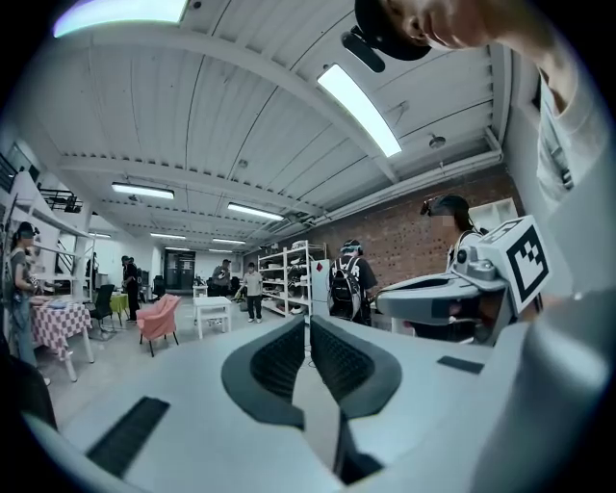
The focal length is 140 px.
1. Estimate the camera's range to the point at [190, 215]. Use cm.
Approximately 331.2 cm
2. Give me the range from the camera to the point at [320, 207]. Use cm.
Approximately 363.1 cm
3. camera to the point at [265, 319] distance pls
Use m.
Approximately 3.804 m
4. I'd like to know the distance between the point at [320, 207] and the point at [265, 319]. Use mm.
Approximately 3470 mm
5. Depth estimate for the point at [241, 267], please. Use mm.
Approximately 6300 mm
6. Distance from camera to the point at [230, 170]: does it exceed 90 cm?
Yep
